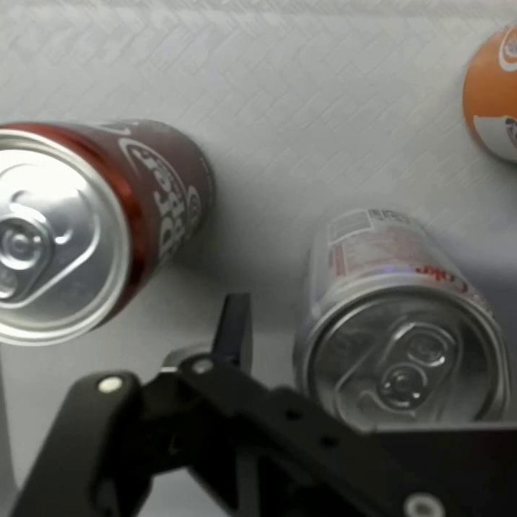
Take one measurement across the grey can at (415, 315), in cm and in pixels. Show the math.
Actual size: about 4.8 cm
Edges: (300, 324), (491, 310)
Size in pixels = sqrt((491 - 300)^2 + (324 - 310)^2) = 192 px
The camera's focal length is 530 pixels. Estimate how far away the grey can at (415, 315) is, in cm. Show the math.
Depth = focal length * actual size / size in pixels = 530 * 4.8 / 192 = 13.2 cm
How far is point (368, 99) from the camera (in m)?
0.216
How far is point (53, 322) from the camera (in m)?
0.132
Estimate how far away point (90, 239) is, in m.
0.128
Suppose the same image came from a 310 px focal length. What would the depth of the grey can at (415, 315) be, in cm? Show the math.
Depth = focal length * actual size / size in pixels = 310 * 4.8 / 192 = 7.8 cm
